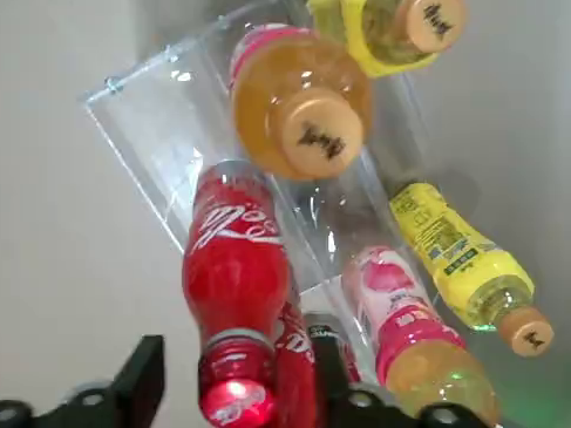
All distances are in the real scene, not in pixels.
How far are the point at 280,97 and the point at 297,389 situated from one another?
0.472ft

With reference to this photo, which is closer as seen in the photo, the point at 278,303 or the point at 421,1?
the point at 278,303

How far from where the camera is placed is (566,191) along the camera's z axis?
52.3cm

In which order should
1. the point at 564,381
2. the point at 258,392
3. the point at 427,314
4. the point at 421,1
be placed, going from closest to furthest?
the point at 258,392 < the point at 421,1 < the point at 427,314 < the point at 564,381

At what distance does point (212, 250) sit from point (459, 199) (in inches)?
15.24

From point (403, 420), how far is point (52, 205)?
1.493ft

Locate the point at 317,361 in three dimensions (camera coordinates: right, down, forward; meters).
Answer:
(0.009, 0.042, 0.129)

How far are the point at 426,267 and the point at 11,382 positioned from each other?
1.705ft

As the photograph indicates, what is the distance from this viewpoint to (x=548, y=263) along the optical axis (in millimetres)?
562

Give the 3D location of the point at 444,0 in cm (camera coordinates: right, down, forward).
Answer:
(7.5, -10.1, 21.7)

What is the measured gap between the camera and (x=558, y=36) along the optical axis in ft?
1.48

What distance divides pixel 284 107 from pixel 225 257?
0.232ft

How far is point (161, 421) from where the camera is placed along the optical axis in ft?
1.99

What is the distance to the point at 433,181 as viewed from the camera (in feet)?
1.64

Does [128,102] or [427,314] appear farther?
[427,314]

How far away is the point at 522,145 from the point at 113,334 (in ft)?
1.68

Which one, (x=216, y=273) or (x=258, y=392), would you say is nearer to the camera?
(x=258, y=392)

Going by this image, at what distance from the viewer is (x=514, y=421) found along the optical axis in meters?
0.67

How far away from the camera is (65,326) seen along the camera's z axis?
529mm

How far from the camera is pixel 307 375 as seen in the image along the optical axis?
23.8 cm

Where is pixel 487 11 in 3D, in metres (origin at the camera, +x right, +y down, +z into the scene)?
(0.190, -0.192, 0.434)

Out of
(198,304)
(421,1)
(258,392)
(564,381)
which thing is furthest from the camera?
(564,381)

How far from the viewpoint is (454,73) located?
1.494 feet
